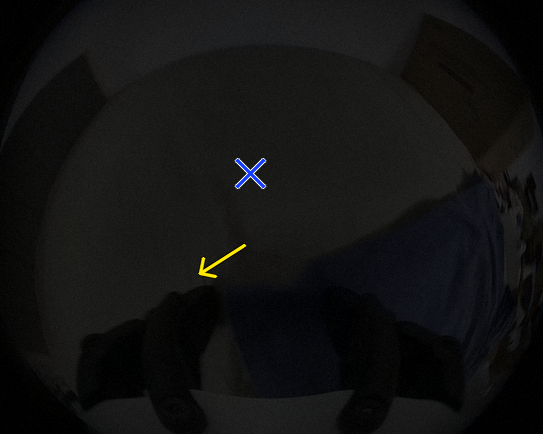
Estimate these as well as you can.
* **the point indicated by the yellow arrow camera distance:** 9.9 centimetres
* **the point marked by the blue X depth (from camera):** 12.7 centimetres
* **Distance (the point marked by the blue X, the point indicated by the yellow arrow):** 8.5 centimetres
